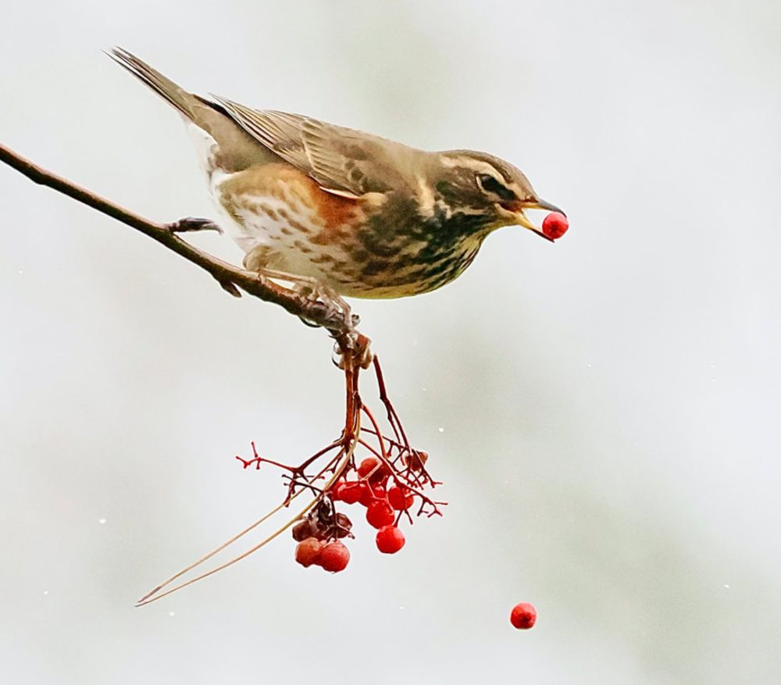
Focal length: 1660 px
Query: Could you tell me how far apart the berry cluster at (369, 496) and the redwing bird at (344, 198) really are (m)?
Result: About 0.136 m apart.
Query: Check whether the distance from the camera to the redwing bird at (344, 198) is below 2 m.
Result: Yes.
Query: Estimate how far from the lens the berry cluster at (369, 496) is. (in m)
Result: 0.642 m from the camera.
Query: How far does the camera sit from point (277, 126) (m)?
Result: I'd estimate 0.739 m.
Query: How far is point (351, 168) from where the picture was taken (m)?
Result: Estimated at 0.713 m.
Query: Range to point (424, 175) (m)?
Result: Its depth is about 0.716 m.
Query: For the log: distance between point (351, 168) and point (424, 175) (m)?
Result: That's roughly 0.032 m.
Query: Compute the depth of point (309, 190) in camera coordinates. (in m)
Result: 0.706 m.
